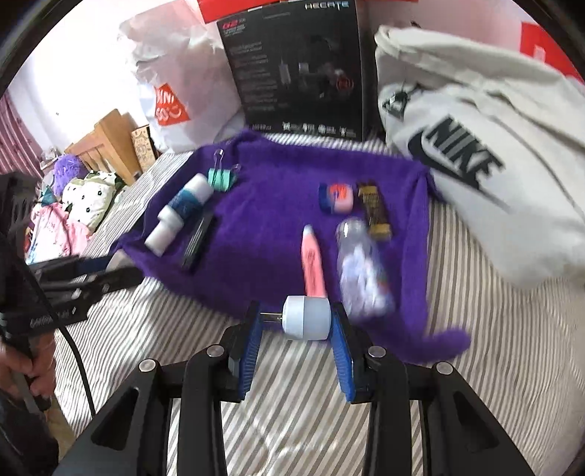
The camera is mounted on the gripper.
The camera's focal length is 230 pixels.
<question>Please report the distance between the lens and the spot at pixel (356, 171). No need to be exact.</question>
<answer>approx. 26 centimetres</answer>
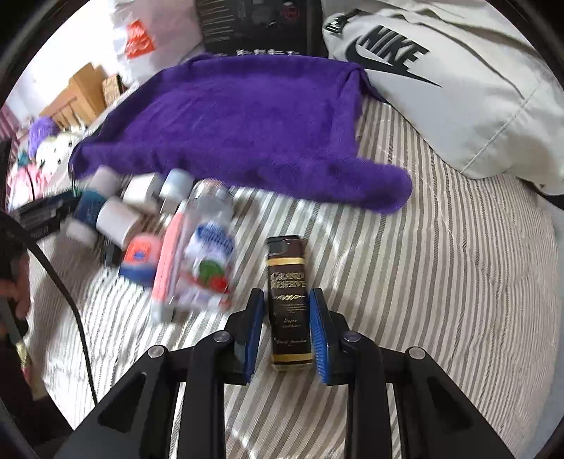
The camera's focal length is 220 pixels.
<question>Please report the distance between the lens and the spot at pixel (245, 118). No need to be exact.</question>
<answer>approx. 19 centimetres</answer>
